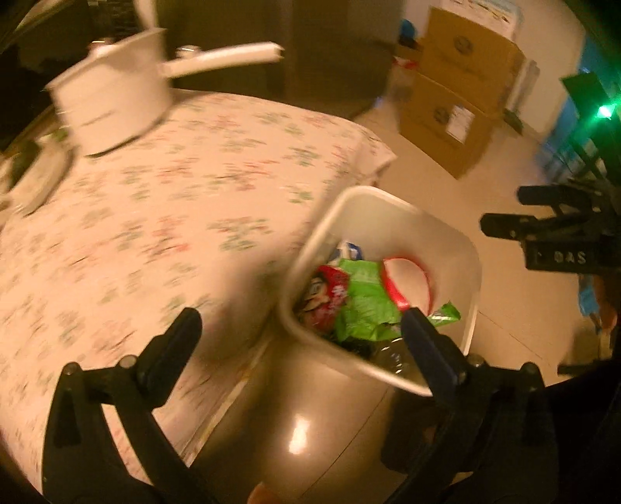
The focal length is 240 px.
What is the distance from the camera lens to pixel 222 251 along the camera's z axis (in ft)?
0.654

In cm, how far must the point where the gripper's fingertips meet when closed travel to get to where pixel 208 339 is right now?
8.4

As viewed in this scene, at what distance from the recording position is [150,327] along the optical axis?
0.521ft

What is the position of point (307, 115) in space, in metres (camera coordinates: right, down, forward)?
(0.010, -0.199, 0.332)

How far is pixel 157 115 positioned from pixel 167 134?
2.32 inches

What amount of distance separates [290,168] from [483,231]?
0.680ft

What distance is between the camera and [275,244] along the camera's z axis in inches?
8.13

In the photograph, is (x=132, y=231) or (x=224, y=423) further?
(x=224, y=423)

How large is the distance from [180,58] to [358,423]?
2.485ft

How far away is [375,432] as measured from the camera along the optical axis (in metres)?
0.351

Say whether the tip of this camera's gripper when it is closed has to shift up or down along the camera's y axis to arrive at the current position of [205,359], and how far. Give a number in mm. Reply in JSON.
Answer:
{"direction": "down", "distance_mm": 52}

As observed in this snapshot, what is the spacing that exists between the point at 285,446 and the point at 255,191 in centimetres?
45.6

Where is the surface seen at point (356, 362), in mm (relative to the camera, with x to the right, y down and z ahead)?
(53, 111, 199)

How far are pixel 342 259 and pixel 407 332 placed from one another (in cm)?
27.6

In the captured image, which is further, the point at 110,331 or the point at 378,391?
the point at 378,391

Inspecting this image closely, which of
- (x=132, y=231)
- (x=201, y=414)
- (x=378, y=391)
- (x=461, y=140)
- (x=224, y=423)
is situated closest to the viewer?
(x=201, y=414)

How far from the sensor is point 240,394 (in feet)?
1.282

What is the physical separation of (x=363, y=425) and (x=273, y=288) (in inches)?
15.38

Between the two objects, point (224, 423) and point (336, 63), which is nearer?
point (224, 423)

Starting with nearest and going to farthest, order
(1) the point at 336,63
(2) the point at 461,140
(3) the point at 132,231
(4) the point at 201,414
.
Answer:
(4) the point at 201,414 → (3) the point at 132,231 → (1) the point at 336,63 → (2) the point at 461,140

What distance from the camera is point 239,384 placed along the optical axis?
0.857ft

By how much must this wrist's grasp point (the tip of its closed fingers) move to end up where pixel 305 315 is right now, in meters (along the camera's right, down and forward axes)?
(0.006, 0.051, 0.148)

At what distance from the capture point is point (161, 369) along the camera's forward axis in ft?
0.217

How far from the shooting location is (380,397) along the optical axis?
0.394 meters

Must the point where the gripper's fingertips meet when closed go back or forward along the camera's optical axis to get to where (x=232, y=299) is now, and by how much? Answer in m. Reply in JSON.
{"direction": "forward", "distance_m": 0.047}

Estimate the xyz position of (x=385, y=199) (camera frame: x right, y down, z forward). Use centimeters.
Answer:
(11.9, -6.3, 31.5)

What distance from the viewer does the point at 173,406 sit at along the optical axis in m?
0.130
